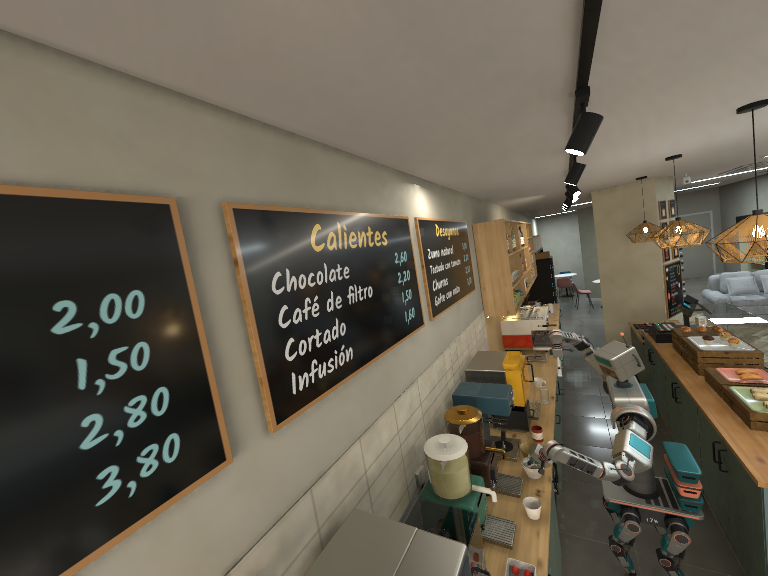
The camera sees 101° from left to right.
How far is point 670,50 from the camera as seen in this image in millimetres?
1008

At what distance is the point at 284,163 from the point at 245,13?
512 mm

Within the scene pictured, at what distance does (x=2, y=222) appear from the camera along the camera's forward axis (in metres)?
0.52

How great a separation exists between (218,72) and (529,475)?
2299 millimetres

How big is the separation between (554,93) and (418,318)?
1228mm

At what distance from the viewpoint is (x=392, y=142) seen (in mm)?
1418

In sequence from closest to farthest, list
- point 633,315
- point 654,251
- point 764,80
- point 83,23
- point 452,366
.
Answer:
point 83,23
point 764,80
point 452,366
point 654,251
point 633,315

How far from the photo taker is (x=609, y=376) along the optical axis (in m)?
2.19

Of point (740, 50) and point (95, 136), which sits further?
point (740, 50)

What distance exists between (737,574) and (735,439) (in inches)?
36.26

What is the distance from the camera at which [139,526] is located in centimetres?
63.9

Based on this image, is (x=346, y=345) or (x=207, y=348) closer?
(x=207, y=348)

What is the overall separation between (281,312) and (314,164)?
61.1 cm

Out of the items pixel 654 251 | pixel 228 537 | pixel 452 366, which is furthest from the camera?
pixel 654 251

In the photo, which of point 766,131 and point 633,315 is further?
point 633,315

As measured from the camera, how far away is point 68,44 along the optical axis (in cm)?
61.0

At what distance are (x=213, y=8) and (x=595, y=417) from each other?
4825mm

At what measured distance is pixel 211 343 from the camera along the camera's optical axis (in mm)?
822

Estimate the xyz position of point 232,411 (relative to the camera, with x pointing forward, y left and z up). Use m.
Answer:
(0.854, 0.409, -0.334)

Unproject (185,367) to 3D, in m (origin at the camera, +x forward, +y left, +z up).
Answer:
(0.742, 0.466, -0.186)

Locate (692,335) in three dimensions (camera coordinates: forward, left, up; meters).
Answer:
(2.994, -2.920, -0.450)

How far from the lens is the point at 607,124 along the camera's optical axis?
167.2cm

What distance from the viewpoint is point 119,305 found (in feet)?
2.12
